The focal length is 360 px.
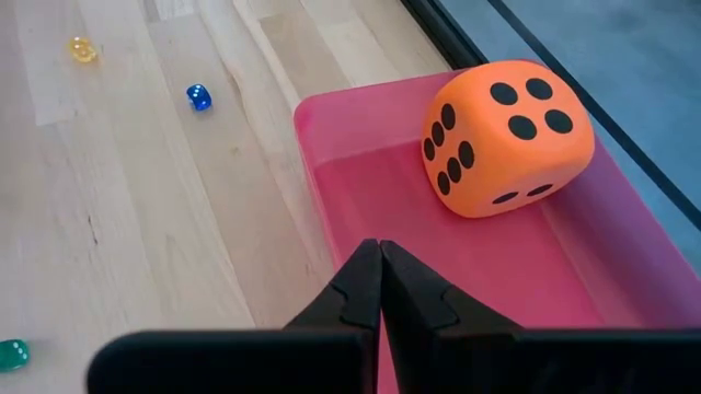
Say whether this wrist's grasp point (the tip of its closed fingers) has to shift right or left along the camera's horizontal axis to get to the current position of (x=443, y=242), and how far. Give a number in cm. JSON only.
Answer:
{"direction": "right", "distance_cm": 5.7}

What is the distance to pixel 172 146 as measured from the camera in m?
0.26

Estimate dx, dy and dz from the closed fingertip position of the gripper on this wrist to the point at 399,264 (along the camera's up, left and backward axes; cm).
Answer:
(0.2, -0.2, 2.3)

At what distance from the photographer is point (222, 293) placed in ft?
0.73

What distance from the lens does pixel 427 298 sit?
68 mm

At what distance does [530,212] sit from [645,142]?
169.3 cm

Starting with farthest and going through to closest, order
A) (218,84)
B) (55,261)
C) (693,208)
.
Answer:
(693,208)
(218,84)
(55,261)

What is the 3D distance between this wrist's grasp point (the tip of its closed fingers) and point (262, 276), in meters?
0.14

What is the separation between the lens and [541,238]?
0.26 m

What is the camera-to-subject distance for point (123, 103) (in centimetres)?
27.1

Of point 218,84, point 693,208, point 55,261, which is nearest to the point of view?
point 55,261

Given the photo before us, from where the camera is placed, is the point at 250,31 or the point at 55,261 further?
the point at 250,31

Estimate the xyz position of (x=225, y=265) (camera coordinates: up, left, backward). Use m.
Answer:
(-0.045, 0.080, -0.229)

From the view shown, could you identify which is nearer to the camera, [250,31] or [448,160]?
[448,160]

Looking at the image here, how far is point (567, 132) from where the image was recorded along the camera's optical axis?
20.7cm

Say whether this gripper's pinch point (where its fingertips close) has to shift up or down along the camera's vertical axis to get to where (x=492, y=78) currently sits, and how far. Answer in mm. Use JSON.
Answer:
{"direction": "up", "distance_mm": 91}

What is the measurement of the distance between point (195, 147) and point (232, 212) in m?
0.06

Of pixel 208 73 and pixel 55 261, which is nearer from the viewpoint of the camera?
pixel 55 261

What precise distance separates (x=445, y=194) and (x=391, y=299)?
17.8 cm

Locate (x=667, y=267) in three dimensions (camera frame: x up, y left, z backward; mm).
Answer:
(-47, -211, -232)

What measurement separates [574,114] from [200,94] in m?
0.26

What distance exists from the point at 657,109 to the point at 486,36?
838mm

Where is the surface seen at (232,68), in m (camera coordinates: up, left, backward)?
(0.108, 0.097, -0.298)

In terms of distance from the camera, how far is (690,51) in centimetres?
179.1

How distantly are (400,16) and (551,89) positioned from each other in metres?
0.19

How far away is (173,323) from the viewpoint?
0.693 ft

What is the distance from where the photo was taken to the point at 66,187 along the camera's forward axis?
0.24 meters
